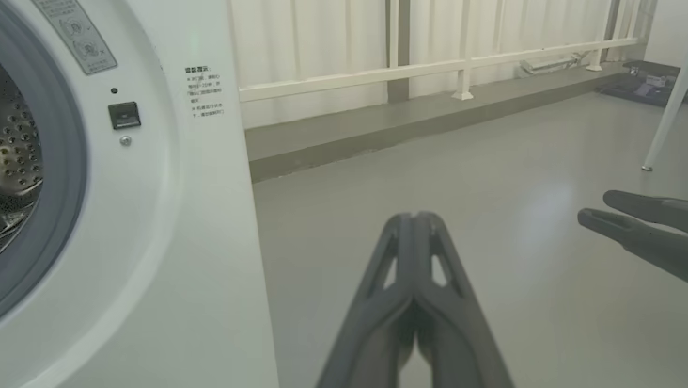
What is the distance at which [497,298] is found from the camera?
2.796 ft

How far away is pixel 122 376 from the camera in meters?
0.493

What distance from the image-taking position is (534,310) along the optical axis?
0.813 meters

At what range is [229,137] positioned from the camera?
45.4 centimetres

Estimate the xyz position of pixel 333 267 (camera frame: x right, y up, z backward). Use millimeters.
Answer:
(-19, -146, -973)

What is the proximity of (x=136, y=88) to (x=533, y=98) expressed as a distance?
1624 mm

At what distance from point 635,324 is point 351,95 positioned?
1133 millimetres

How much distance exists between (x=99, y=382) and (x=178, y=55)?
0.309 meters

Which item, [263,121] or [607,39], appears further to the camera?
[607,39]

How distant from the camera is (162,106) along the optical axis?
1.396 feet

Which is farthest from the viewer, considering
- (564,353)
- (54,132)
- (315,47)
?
(315,47)

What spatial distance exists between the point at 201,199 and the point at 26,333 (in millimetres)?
176

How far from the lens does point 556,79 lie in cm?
185.7

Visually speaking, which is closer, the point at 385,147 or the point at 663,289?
the point at 663,289

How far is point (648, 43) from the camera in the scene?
2050 mm

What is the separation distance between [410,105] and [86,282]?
1.344 metres

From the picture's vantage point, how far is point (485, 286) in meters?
0.878

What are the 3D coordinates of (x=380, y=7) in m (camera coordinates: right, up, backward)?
(0.109, 0.593, -1.432)

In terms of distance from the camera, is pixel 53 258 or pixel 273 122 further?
pixel 273 122

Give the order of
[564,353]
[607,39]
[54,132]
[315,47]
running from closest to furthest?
1. [54,132]
2. [564,353]
3. [315,47]
4. [607,39]

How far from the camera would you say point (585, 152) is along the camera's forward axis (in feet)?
4.515

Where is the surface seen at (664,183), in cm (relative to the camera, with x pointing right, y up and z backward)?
(88.8, 2.2, -117.8)

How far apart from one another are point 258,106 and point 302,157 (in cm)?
23.6
